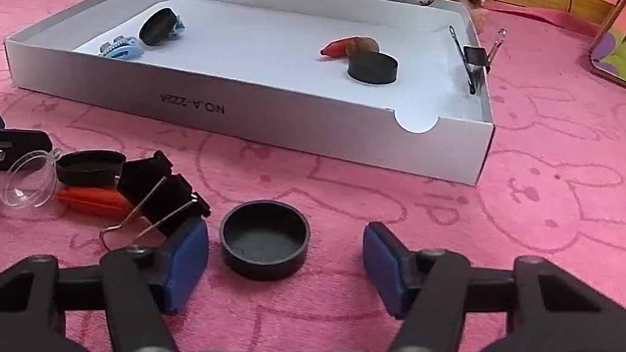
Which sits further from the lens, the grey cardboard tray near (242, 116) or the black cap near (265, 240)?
the grey cardboard tray

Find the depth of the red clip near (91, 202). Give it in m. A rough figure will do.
0.17 m

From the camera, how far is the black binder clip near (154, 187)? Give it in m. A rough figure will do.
0.16 m

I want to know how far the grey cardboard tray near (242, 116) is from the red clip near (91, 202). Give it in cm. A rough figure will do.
9 cm

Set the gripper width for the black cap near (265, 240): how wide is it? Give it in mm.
33 mm

